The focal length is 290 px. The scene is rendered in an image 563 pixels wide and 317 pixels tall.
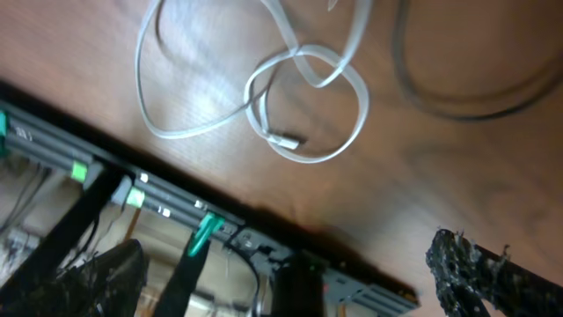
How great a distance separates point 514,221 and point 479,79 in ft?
0.648

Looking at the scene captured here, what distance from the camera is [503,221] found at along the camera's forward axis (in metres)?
0.324

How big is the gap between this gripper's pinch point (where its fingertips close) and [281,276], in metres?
0.281

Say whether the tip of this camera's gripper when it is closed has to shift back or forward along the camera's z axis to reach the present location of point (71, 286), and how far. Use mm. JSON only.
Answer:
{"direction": "back", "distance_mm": 32}

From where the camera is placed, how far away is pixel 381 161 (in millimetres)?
287

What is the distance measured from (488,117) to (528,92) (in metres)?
0.031

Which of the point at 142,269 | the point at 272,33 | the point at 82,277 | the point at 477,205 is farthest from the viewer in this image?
the point at 477,205

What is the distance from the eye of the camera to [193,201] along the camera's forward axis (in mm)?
321

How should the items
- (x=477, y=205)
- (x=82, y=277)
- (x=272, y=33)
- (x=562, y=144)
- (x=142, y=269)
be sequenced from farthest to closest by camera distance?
(x=477, y=205), (x=562, y=144), (x=272, y=33), (x=142, y=269), (x=82, y=277)

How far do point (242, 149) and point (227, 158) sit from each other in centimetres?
2.2

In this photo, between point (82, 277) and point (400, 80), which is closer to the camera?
point (82, 277)

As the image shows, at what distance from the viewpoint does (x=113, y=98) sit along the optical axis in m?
0.268

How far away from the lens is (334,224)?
35.3cm

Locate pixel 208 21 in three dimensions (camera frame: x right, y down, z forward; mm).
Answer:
(-55, -104, 218)

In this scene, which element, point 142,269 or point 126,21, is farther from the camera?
point 126,21

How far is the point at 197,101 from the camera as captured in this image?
26.3 centimetres

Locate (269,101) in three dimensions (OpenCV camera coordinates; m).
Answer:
(-0.008, -0.050, 0.257)

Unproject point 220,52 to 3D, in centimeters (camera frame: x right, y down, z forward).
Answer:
(-4.8, -8.6, 23.3)

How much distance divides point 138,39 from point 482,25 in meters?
0.262

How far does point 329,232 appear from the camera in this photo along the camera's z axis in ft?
1.193

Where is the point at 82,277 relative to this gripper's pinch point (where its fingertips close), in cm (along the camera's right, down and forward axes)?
(-4.6, -0.6, -2.8)

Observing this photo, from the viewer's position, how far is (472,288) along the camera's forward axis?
0.237 feet

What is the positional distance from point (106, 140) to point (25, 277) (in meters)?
0.142

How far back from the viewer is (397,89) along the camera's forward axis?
239mm

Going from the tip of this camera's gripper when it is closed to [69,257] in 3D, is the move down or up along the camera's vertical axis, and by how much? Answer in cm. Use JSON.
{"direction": "down", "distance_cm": 4.9}

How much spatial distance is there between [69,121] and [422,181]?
0.369 metres

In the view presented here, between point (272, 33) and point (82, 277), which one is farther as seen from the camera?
point (272, 33)
